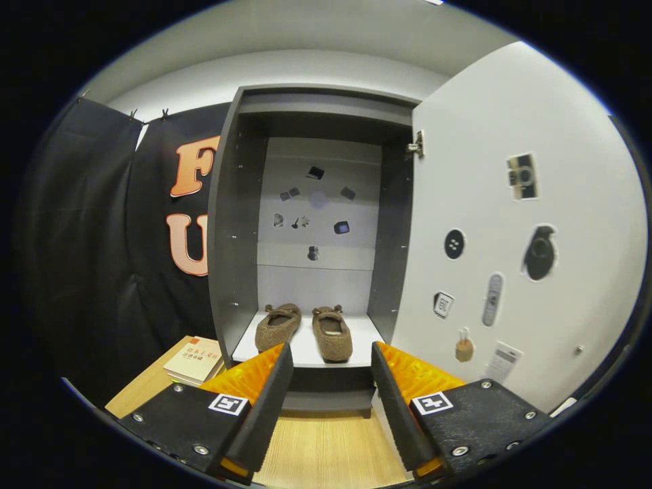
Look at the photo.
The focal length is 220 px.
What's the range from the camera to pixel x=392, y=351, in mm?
124mm
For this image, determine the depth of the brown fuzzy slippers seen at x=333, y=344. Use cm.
41.9cm
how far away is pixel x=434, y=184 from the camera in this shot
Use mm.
321mm
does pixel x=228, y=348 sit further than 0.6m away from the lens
no
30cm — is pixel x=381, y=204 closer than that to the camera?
no
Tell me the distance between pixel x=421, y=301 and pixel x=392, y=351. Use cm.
24.1cm
